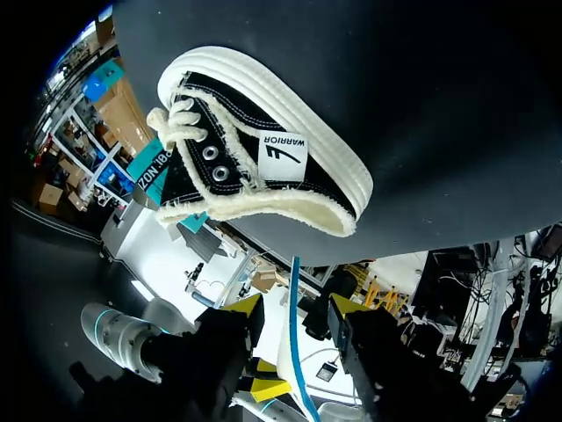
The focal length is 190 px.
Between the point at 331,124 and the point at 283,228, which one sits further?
the point at 283,228

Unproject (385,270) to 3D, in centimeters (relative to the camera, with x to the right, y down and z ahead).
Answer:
(133.2, 66.2, 234.0)

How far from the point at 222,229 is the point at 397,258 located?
186.7 cm

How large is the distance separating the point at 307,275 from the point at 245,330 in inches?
55.58

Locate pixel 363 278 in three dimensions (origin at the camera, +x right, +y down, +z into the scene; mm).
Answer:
(1042, 802, 2511)

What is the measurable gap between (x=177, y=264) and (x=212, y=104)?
3496mm

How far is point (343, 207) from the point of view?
0.473ft

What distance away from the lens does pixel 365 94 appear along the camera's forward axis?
0.093 meters

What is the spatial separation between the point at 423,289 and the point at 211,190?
137.9 cm

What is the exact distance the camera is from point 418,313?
2.989 ft

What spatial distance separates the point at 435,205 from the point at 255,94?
17.5 centimetres

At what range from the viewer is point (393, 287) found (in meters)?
2.678

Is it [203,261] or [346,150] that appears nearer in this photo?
[346,150]

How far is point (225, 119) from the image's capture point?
0.361 ft

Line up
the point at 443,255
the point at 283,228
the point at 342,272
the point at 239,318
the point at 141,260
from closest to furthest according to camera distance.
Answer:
the point at 239,318, the point at 283,228, the point at 443,255, the point at 342,272, the point at 141,260

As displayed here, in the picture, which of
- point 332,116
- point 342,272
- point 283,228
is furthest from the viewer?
point 342,272

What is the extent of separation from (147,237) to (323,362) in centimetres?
424.8

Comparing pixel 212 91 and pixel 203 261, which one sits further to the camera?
pixel 203 261

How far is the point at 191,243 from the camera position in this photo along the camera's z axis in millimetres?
2844

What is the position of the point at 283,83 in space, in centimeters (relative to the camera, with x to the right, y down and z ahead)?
(-0.7, -11.1, 11.6)

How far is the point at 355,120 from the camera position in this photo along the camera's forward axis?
0.117 meters

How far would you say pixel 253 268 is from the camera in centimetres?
167.8

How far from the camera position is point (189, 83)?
0.100 m
